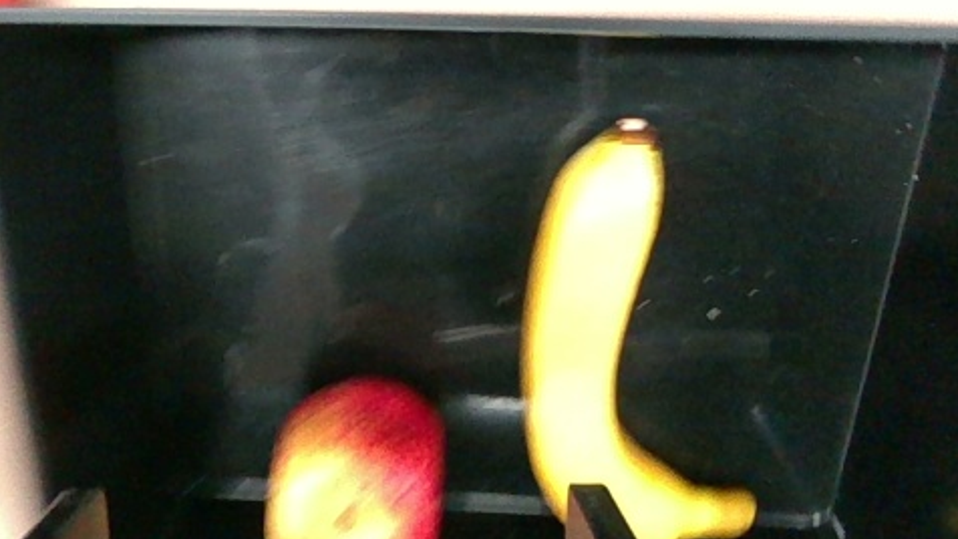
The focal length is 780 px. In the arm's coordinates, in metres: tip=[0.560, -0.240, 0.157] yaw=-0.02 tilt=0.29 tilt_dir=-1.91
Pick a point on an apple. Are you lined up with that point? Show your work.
Apple: pixel (355, 487)
Spot straight below the gripper: (400, 225)
Offset right in the picture ≈ -0.013 m
Offset up in the picture ≈ -0.082 m
Picture right, in the arm's axes = (cos(yaw), sin(yaw)) = (cos(-0.02), sin(-0.02)) = (1.000, -0.020)
Picture up, in the arm's axes = (-sin(yaw), cos(yaw)) = (0.020, 1.000)
Move = offset right · picture right + offset up · picture up = -0.013 · (1.000, -0.020) + (-0.082) · (0.020, 1.000) = (-0.015, -0.082) m
Target = tip + move = (0.560, -0.240) + (-0.015, -0.082) = (0.545, -0.322) m
Distance to move = √((-0.015)² + (-0.082)²) = 0.083 m
Lined up (within 0.02 m)? 0.083 ≥ 0.02, so no
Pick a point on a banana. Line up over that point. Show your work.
Banana: pixel (602, 342)
Spot straight below the gripper: (400, 225)
Offset right in the picture ≈ 0.078 m
Offset up in the picture ≈ -0.033 m
Picture right, in the arm's axes = (cos(yaw), sin(yaw)) = (cos(-0.02), sin(-0.02)) = (1.000, -0.020)
Picture up, in the arm's axes = (-sin(yaw), cos(yaw)) = (0.020, 1.000)
Move = offset right · picture right + offset up · picture up = 0.078 · (1.000, -0.020) + (-0.033) · (0.020, 1.000) = (0.077, -0.035) m
Target = tip + move = (0.560, -0.240) + (0.077, -0.035) = (0.637, -0.275) m
Distance to move = √(0.077² + (-0.035)²) = 0.085 m
Lined up before the move (within 0.02 m)? 0.085 ≥ 0.02, so no
